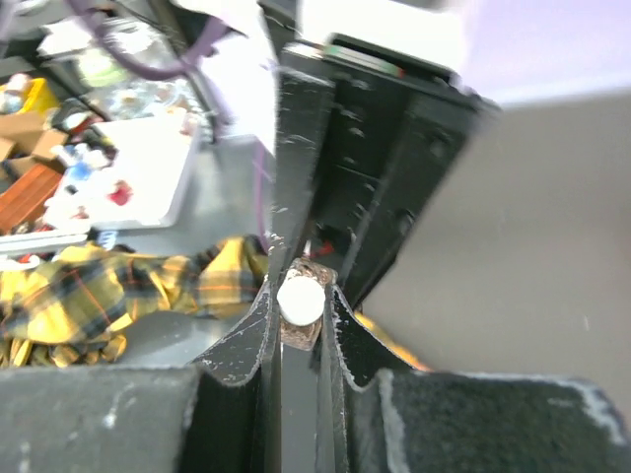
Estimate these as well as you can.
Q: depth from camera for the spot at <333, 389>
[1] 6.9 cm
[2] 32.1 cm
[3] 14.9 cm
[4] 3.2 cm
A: 1
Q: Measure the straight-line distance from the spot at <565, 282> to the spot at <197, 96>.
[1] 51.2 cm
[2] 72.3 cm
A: 2
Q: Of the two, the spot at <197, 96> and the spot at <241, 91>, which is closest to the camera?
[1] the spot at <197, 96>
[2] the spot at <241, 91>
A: 2
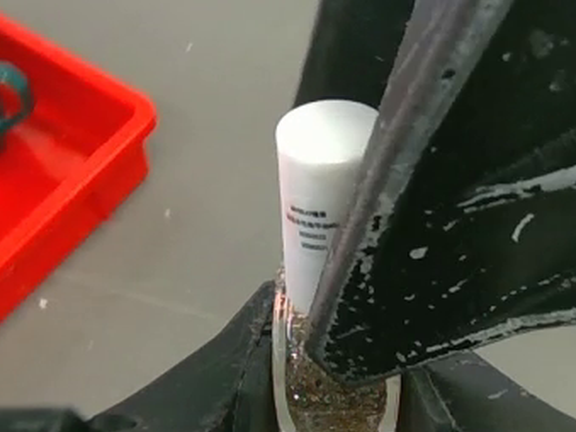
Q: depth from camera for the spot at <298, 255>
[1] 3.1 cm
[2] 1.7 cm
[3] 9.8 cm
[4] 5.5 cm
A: 3
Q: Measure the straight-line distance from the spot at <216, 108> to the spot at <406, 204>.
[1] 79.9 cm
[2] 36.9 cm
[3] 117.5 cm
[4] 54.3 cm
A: 4
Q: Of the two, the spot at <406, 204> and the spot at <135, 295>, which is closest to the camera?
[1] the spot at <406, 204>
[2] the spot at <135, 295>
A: 1
